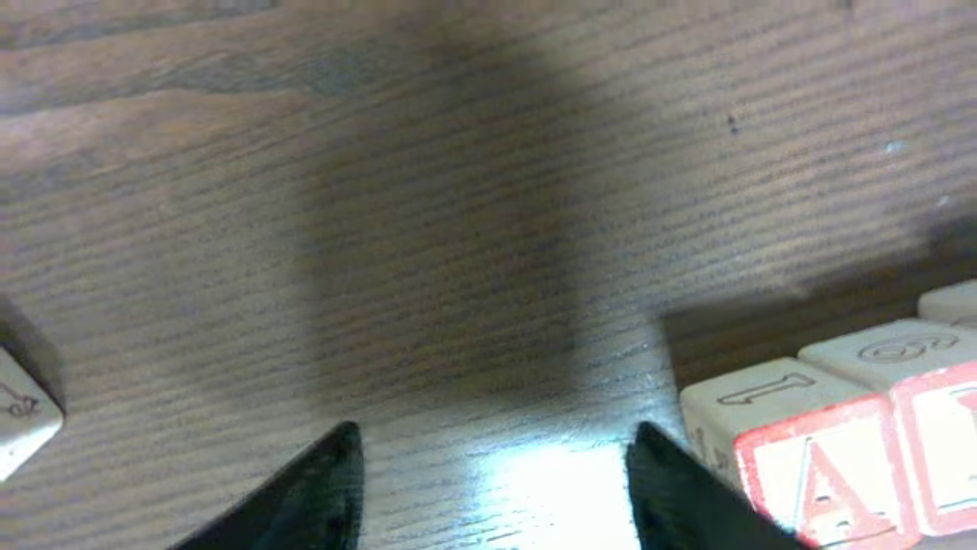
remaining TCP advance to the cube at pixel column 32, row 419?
19 millimeters

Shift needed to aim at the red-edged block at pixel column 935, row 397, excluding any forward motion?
83 millimeters to the right, 12 millimeters up

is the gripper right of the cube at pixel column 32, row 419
yes

